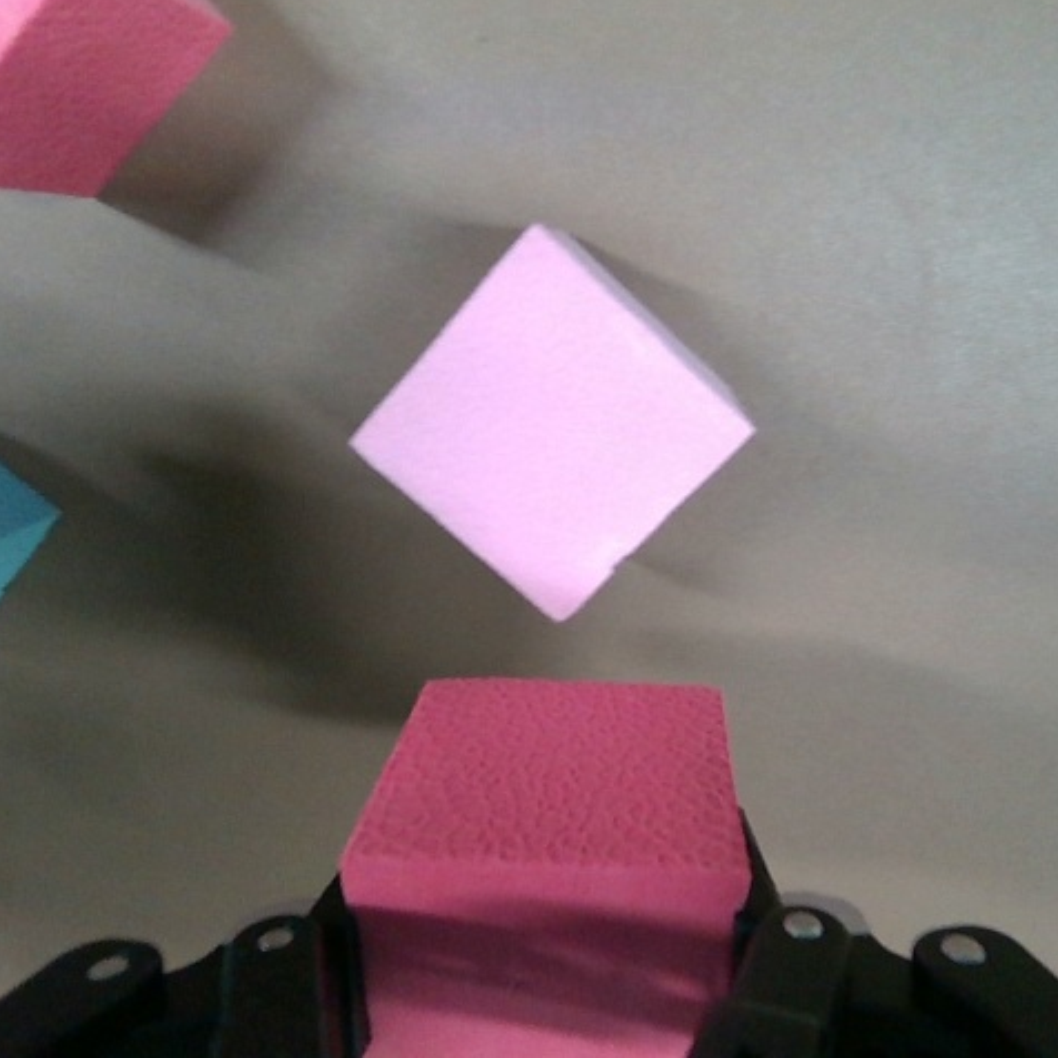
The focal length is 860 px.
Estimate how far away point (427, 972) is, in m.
0.124
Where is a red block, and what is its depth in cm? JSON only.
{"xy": [543, 845], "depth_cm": 12.5}
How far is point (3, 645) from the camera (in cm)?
26.8
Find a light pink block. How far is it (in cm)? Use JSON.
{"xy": [552, 421], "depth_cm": 17.5}
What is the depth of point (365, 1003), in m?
0.126
